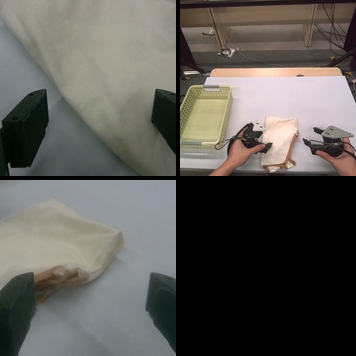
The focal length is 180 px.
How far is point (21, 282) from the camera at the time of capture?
0.086 m

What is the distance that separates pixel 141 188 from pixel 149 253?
172 millimetres

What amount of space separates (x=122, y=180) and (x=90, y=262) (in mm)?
237

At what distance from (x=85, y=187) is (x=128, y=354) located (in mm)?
294

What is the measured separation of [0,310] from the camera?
64 millimetres

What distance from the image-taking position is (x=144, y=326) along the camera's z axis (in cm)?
15.6

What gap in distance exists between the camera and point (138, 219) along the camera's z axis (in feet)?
0.877

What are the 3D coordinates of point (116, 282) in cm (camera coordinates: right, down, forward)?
(2.8, 1.5, 18.7)

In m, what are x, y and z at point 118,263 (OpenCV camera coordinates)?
(0.034, -0.005, 0.206)

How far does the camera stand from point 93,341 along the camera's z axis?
14.6 centimetres

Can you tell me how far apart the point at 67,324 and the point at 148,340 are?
0.066 m

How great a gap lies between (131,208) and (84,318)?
0.652ft

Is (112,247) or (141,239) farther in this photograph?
(141,239)

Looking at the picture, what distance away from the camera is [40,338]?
5.72 inches

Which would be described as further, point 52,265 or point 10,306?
point 52,265

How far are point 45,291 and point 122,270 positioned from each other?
0.276ft

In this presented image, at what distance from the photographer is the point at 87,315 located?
16.2 cm

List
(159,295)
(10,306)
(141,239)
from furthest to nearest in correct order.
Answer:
(141,239), (159,295), (10,306)

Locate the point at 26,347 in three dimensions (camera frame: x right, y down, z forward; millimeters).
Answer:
(-48, 62, 140)

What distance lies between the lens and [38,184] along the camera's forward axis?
1.138 ft

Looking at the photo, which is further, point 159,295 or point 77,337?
point 77,337

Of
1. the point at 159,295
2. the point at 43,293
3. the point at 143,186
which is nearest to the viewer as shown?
the point at 159,295

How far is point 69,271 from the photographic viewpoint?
0.153 meters
